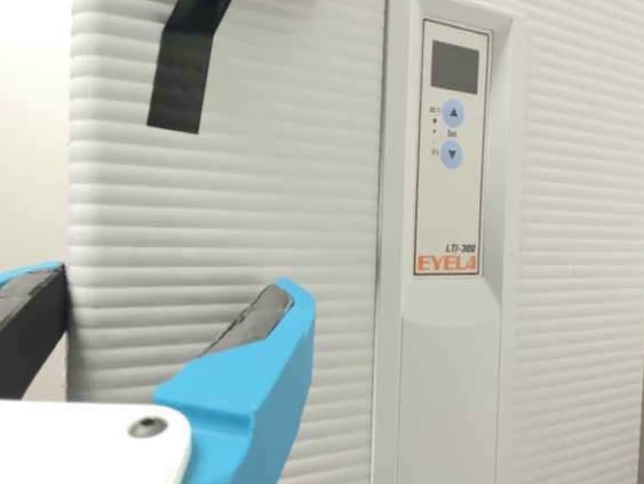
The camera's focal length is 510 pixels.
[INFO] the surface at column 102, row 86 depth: 4.4 in
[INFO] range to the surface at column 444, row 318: 6.2 in
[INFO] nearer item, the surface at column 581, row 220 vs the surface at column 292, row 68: The surface at column 292, row 68
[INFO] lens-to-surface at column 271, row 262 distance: 4.9 in
